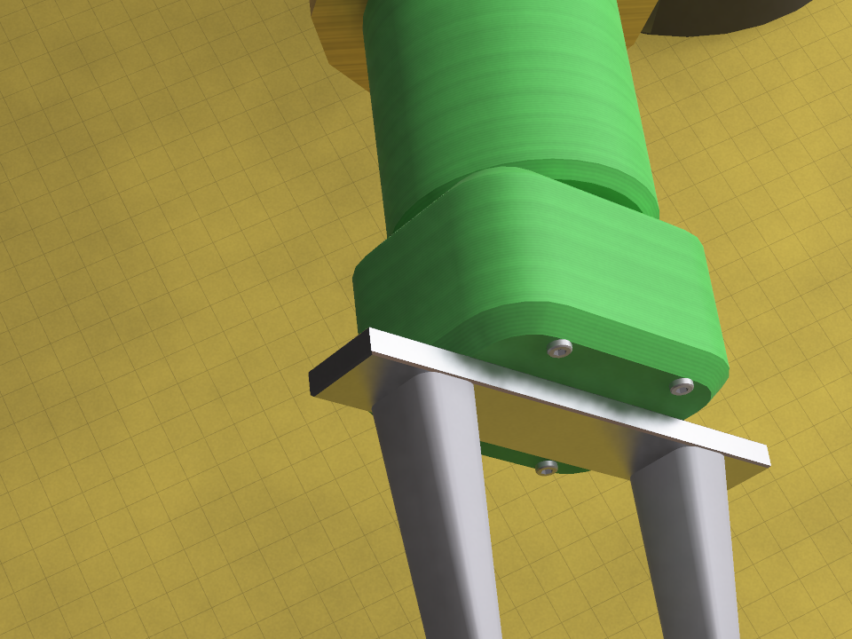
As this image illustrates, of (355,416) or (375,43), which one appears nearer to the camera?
(375,43)

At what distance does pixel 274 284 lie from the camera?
55.7 centimetres

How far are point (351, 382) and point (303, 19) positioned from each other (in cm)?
25.8

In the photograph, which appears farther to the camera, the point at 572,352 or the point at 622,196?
the point at 622,196

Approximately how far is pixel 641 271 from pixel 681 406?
3.2cm

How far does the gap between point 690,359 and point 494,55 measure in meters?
0.08

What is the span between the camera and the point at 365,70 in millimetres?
464

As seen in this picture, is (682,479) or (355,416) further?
(355,416)

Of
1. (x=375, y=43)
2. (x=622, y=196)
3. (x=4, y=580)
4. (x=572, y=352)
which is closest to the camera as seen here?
(x=572, y=352)

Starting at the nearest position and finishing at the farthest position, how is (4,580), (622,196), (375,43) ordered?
(622,196) < (375,43) < (4,580)

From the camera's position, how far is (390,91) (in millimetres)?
417

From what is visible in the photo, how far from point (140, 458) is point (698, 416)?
0.519 ft

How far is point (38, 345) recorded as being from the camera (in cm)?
54.7

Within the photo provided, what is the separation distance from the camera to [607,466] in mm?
407

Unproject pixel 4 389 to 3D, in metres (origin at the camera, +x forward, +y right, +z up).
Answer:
(0.541, -0.120, -0.020)

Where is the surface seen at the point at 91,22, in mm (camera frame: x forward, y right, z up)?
(594, -104, 93)

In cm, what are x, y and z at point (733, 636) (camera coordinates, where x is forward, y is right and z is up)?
(38.6, 6.2, -6.4)

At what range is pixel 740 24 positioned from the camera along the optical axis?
23.25 inches

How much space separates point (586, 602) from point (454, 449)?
0.17 m

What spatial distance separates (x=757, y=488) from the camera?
0.53 metres

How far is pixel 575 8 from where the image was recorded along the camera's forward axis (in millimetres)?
415

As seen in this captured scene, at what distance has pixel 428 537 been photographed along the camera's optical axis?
13.91 inches

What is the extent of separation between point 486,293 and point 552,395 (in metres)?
0.03
